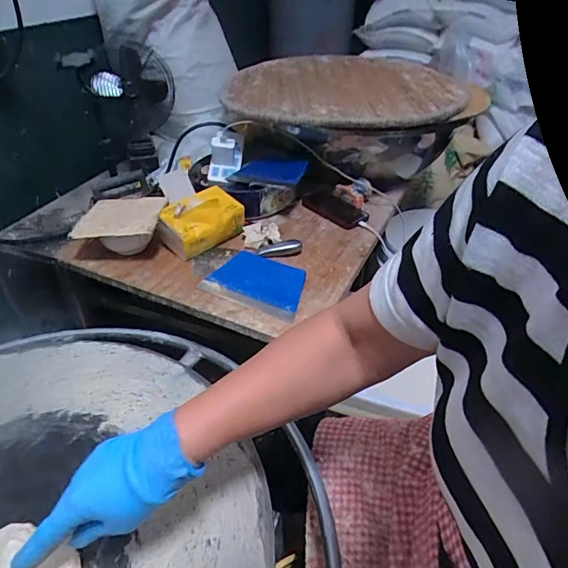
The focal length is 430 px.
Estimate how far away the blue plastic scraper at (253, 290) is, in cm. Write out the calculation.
Endpoints: (202, 280), (295, 316)
Actual size ~ 19.0 cm
Size in pixels = sqrt((295 - 202)**2 + (316 - 280)**2) = 100 px
Depth = focal length * actual size / size in pixels = 430 * 19.0 / 100 = 81.7 cm
